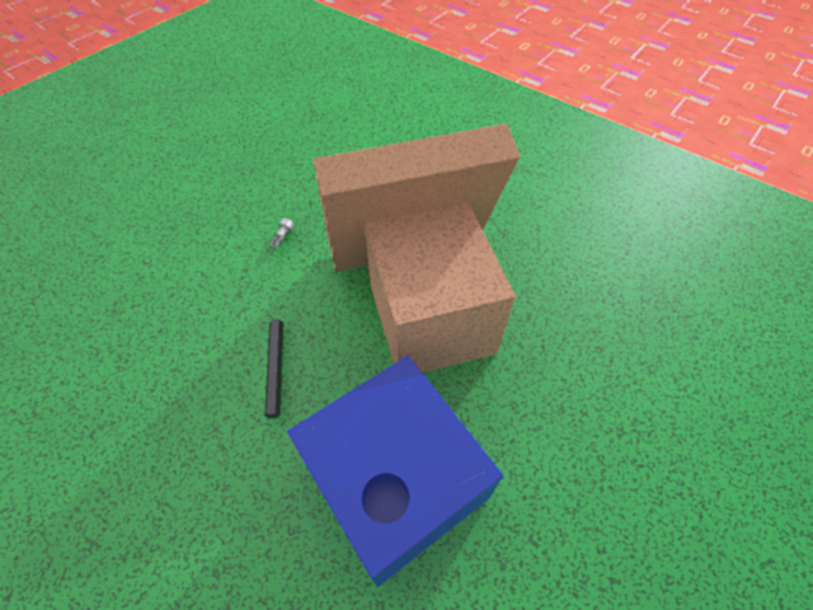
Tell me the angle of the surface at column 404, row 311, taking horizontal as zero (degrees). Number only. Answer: 0
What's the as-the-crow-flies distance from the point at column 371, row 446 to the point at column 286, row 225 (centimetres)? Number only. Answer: 19.6
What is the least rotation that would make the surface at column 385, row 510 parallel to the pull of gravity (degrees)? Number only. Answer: 90
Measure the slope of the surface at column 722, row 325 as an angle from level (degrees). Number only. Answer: 0
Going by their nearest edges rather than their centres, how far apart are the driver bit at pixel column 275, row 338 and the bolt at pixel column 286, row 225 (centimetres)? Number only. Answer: 6.4
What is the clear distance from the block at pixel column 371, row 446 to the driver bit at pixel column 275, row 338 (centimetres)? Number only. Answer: 2.9
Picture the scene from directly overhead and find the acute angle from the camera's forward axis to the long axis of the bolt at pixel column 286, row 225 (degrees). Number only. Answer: 20
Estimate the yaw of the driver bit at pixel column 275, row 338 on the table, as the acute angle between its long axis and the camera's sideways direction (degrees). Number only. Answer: 83
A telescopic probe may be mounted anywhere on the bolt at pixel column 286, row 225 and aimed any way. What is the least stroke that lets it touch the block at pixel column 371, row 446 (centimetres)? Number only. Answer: 14.6
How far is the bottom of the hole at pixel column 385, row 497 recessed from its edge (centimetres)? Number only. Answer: 1.5
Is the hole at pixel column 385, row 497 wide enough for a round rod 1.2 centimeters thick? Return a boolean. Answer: true
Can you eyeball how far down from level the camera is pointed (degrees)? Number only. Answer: 56
